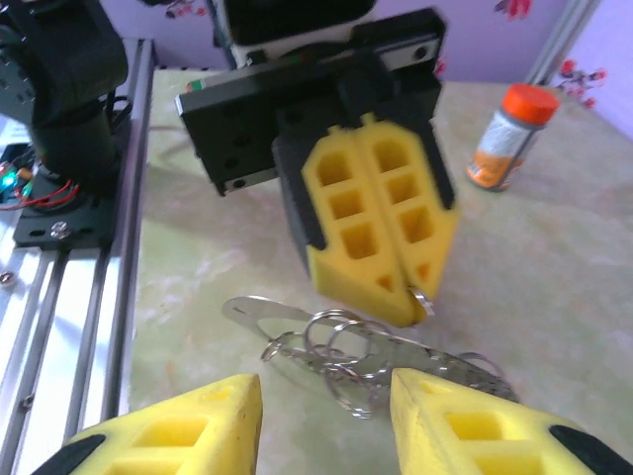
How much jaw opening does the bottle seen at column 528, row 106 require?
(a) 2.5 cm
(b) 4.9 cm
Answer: (b) 4.9 cm
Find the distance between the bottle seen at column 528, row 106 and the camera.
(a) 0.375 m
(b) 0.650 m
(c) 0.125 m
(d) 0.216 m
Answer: (a) 0.375 m
